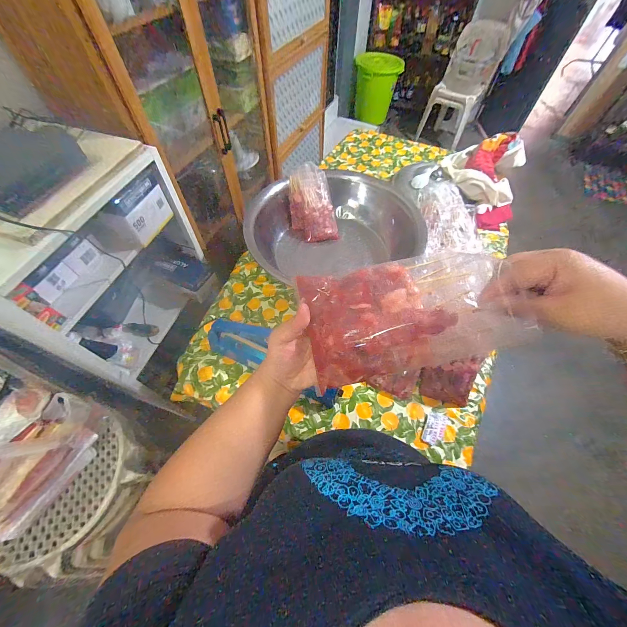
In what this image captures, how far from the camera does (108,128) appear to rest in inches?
27.25

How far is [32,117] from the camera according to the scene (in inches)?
24.97

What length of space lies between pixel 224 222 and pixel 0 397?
0.837 m

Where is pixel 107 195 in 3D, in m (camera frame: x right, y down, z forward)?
(-0.463, -0.265, 0.609)

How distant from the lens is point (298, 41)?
3.449ft

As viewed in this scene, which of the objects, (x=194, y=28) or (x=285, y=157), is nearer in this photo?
(x=194, y=28)

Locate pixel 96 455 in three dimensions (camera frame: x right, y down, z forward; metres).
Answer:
(-0.589, 0.387, 0.737)

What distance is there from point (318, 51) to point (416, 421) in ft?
5.098

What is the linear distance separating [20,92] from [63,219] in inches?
16.57

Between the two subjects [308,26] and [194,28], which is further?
[308,26]

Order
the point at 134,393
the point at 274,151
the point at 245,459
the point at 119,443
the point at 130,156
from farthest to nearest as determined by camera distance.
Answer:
1. the point at 274,151
2. the point at 134,393
3. the point at 119,443
4. the point at 130,156
5. the point at 245,459

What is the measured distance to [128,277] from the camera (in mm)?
883

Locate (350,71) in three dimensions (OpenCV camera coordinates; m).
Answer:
(0.305, -1.973, 2.210)

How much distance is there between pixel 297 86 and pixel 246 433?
142.0 centimetres

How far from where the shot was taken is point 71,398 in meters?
0.660

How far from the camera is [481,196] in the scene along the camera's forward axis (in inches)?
42.66

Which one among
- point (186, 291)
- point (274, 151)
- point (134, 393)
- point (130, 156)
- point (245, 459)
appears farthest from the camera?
point (274, 151)

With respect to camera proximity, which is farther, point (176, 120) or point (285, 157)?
point (285, 157)

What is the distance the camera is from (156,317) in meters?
0.936

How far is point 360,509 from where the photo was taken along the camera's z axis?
21.6 cm

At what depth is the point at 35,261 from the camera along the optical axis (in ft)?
1.673

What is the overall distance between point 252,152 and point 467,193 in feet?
2.876

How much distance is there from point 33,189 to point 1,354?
1.282 ft
